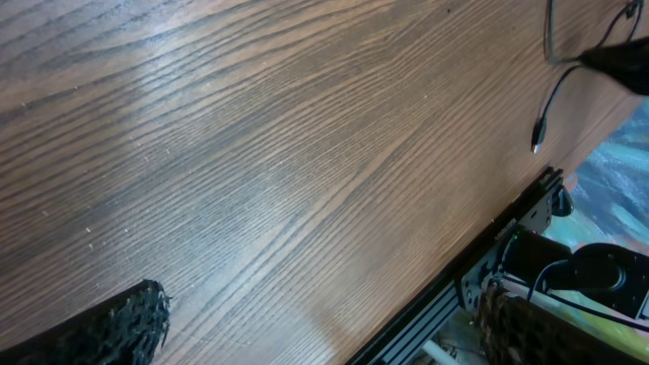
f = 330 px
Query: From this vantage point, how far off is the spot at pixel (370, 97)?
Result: about 27.9 cm
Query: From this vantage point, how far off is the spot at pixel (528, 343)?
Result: about 7.5 cm
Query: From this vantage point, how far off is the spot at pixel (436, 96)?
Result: about 32.2 cm
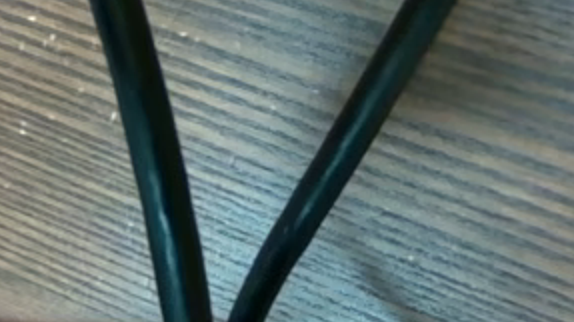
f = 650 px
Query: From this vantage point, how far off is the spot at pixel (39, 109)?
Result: about 14.6 cm
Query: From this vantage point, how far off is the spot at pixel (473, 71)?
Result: about 12.2 cm
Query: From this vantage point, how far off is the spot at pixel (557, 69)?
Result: about 11.9 cm
